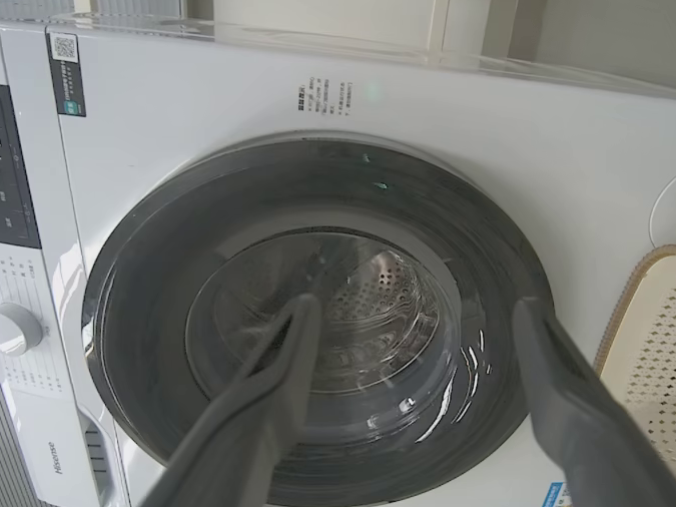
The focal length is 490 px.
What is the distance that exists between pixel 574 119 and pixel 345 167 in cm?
21.1

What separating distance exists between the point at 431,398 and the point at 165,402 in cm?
28.5

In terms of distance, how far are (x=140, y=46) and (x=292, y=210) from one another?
0.174 metres

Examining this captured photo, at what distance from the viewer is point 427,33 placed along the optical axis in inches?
45.54

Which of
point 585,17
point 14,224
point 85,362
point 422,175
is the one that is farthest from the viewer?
point 585,17

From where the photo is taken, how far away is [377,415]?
60.4 cm

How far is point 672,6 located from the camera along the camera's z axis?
60.7 centimetres

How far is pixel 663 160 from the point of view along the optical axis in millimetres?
431

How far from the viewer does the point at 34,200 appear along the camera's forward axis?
0.481 metres

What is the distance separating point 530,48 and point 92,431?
3.453 feet

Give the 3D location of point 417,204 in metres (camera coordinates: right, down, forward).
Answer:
(0.068, -0.042, 0.418)

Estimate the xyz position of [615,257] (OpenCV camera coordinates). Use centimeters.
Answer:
(28.4, 0.4, 47.8)

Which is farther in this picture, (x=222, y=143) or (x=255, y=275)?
(x=255, y=275)

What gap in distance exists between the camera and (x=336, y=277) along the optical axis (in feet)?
1.824

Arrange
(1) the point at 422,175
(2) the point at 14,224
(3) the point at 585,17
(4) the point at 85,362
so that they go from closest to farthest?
(1) the point at 422,175
(2) the point at 14,224
(4) the point at 85,362
(3) the point at 585,17

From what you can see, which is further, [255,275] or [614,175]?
[255,275]

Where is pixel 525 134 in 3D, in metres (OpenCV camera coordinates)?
(0.167, -0.106, 0.422)

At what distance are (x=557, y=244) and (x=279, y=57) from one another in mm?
313

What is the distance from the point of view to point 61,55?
412 millimetres

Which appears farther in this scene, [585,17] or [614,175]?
[585,17]

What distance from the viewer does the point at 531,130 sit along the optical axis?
420mm

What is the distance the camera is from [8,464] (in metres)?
1.804

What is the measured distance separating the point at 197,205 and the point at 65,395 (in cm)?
31.2
